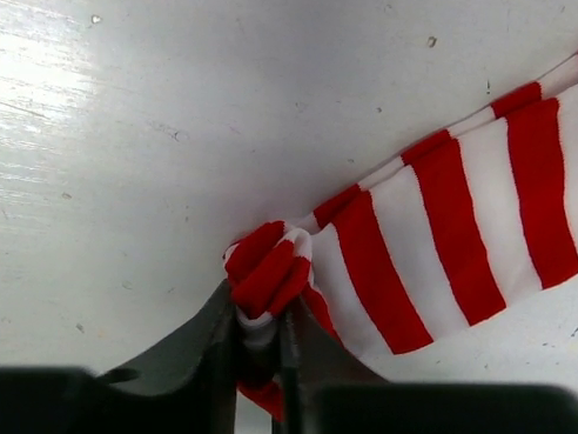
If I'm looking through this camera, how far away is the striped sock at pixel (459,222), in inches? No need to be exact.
approx. 6 inches

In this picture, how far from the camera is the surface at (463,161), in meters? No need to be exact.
approx. 0.15 meters

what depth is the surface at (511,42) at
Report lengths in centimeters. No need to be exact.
approx. 14 centimeters

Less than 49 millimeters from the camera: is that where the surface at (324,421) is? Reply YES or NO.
YES

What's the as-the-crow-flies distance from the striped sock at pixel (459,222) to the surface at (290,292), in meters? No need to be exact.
approx. 0.07 meters

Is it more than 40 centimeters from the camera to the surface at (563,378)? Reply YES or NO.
NO

